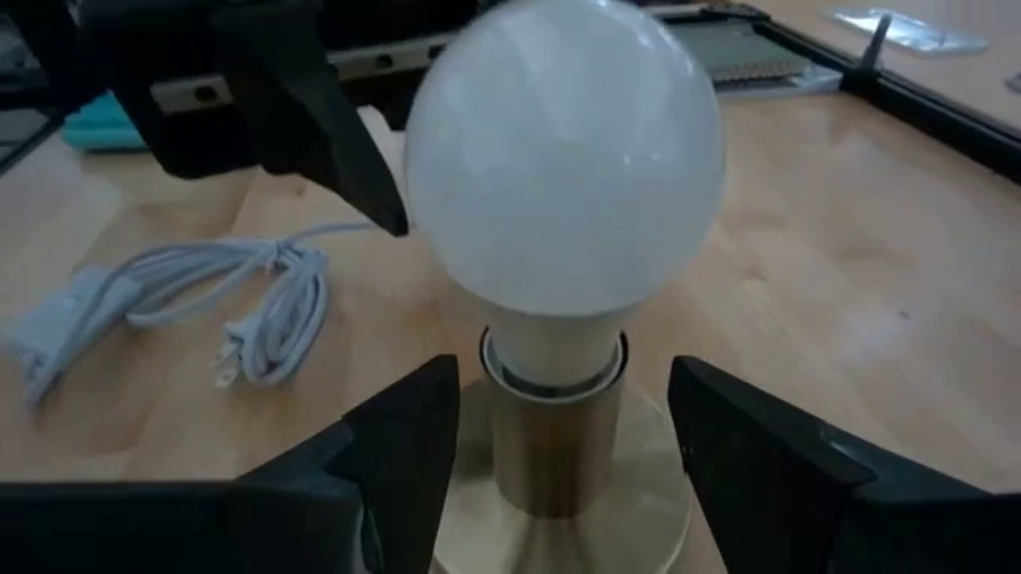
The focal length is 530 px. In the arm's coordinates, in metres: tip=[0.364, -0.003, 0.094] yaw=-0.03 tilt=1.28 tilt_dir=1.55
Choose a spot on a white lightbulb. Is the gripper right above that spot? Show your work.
White lightbulb: at (565, 157)
Spot straight below the gripper: (564, 380)
Offset right in the picture ≈ 0.000 m
Offset up in the picture ≈ 0.003 m
Picture right, in the arm's axes = (cos(yaw), sin(yaw)) = (cos(-0.03), sin(-0.03)) = (1.000, -0.030)
Picture up, in the arm's axes = (-sin(yaw), cos(yaw)) = (0.030, 1.000)
Move = offset right × picture right + offset up × picture up = 0.000 × (1.000, -0.030) + 0.003 × (0.030, 1.000) = (0.000, 0.003) m
Target = tip + move = (0.364, -0.003) + (0.000, 0.003) = (0.364, 0.000) m
Length of the move = √(0.000² + 0.003²) = 0.003 m
Lined up (within 0.02 m)? 0.003 < 0.02, so yes
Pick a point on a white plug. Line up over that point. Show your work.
White plug: at (40, 332)
Spot straight below the gripper: (564, 380)
Offset right in the picture ≈ -0.215 m
Offset up in the picture ≈ 0.090 m
Picture right, in the arm's axes = (cos(yaw), sin(yaw)) = (cos(-0.03), sin(-0.03)) = (1.000, -0.030)
Picture up, in the arm's axes = (-sin(yaw), cos(yaw)) = (0.030, 1.000)
Move = offset right × picture right + offset up × picture up = -0.215 × (1.000, -0.030) + 0.090 × (0.030, 1.000) = (-0.212, 0.096) m
Target = tip + move = (0.364, -0.003) + (-0.212, 0.096) = (0.152, 0.093) m
Length of the move = √((-0.212)² + 0.096²) = 0.233 m
Already lined up (within 0.02 m)? 0.233 ≥ 0.02, so no
